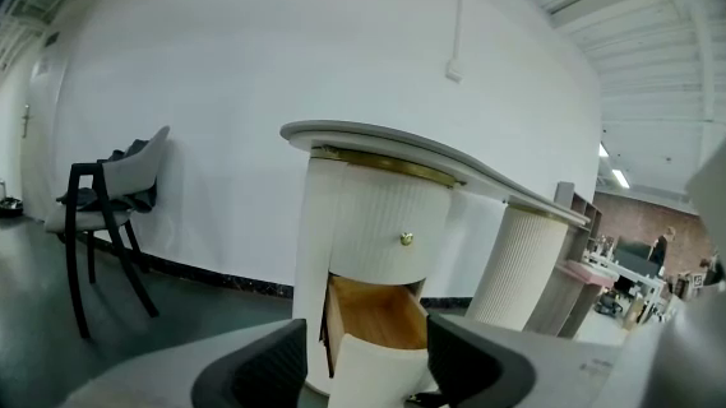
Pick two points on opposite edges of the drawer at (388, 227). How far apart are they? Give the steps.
Actual size ≈ 21.7 cm
Edges: (377, 283), (399, 174)
Size in pixels = √((399 - 377)² + (283 - 174)²) = 111 px
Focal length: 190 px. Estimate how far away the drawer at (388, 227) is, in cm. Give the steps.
Distance from the camera = focal length · actual size / size in pixels = 190 · 21.7 / 111 = 37.1 cm
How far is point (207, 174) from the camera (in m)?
0.72
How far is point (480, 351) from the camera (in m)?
0.07
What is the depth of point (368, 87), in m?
0.74
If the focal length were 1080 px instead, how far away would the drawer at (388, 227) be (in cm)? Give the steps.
Distance from the camera = focal length · actual size / size in pixels = 1080 · 21.7 / 111 = 211.1 cm
